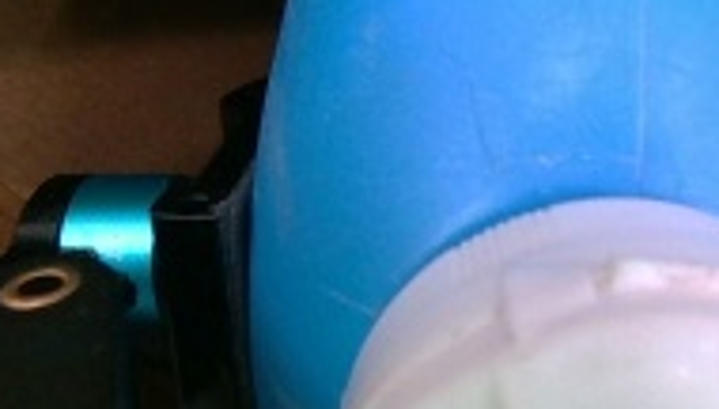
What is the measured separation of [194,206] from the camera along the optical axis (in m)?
0.082

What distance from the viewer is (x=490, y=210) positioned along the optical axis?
2.59 inches

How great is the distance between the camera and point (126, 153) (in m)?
0.126

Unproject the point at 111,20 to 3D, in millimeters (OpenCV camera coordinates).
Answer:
(-44, -34, 153)

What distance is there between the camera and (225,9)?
0.201 metres

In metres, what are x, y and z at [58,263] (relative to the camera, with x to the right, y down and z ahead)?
(-0.026, 0.005, 0.076)

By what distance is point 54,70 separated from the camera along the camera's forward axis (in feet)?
0.417

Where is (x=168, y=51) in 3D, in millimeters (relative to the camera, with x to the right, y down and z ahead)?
(-36, -30, 161)

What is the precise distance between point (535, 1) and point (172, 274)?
4.2 cm

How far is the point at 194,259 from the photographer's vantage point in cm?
8.1

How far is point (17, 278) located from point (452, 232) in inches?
1.49

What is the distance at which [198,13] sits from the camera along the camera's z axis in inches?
7.41

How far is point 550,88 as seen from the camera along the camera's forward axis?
0.066 metres

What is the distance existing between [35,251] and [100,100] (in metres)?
0.056

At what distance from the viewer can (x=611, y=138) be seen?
0.212 ft
